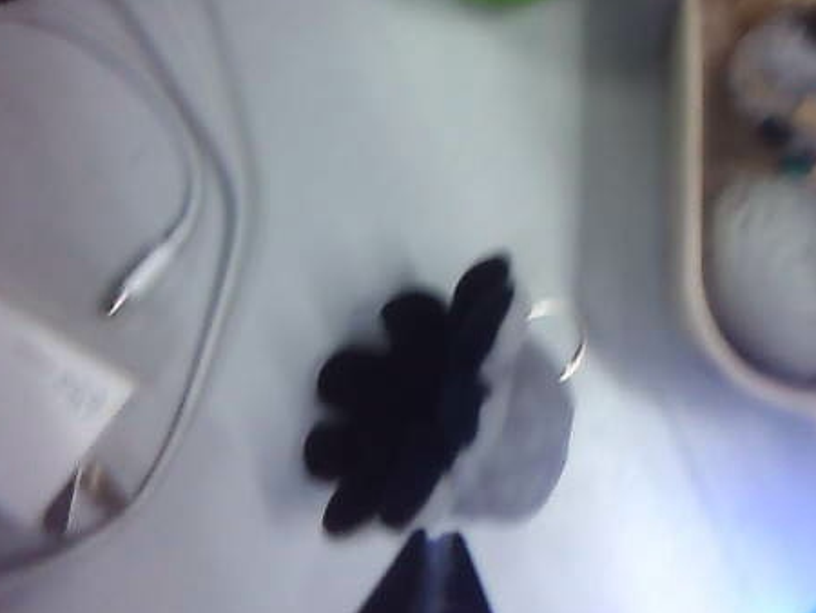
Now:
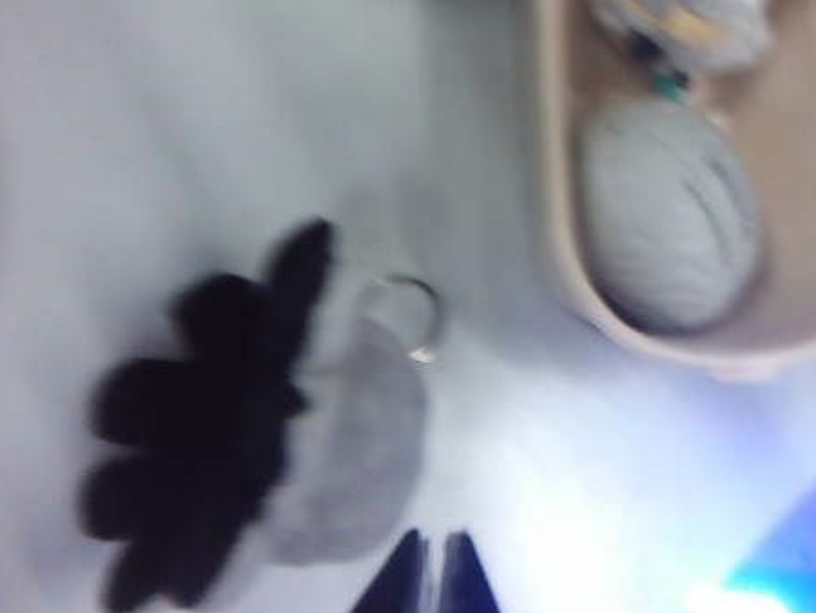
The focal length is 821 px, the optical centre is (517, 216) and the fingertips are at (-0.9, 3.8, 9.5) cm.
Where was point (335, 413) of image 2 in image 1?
[506, 406]
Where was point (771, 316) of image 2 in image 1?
out of view
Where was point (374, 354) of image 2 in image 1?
[535, 366]
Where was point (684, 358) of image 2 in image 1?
[794, 404]
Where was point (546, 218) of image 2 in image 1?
[679, 270]
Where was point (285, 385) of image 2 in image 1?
[474, 379]
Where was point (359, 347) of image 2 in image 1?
[526, 358]
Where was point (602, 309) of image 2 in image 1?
[723, 351]
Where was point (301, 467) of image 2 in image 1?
[482, 442]
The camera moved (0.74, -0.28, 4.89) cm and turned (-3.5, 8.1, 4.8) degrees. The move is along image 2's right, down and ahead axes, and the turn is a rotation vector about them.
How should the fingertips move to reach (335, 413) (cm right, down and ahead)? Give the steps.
Match in image 1: (506, 406)
Lens distortion: small
Corrected for the turn = (506, 406) rotated by (3.5, -8.1, -4.8) degrees = (404, 361)
Shift in x = 404 − 335 = 69 px
Pixels from centre = 404 − 517 = -113 px
Depth = (focal length × move right − pixels from centre × move ahead) / shift = (821 × 0.74 − (-113) × 4.89) / 69 = (607.54 − (-552.57)) / 69 = 1160.11 / 69 = 16.8 cm
Right of the camera = (x − centre x) × depth / focal length = (335 − 517) × 16.8 / 821 = -3.7 cm
Down from the camera = (y − centre y) × depth / focal length = (413 − 216) × 16.8 / 821 = 4.0 cm
Offset = (right, down, depth) − fingertips = (-3.7, 4.0, 16.8) − (-0.9, 3.8, 9.5) = (-2.8, 0.2, 7.3) cm
If I closed now, would that point be between the fingertips? no
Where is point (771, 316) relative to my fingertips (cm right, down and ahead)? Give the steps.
Match in image 1: out of view, so can't triangulate
Depth by eye ≈ 26.3 cm
Right of the camera = (x − centre x) × depth / focal length = (771 − 517) × 26.3 / 821 = 8.1 cm
Down from the camera = (y − centre y) × depth / focal length = (316 − 216) × 26.3 / 821 = 3.2 cm
Offset = (right, down, depth) − fingertips = (8.1, 3.2, 26.3) − (-0.9, 3.8, 9.5) = (9.0, -0.6, 16.8) cm
If I closed now, would that point be between the fingertips? no
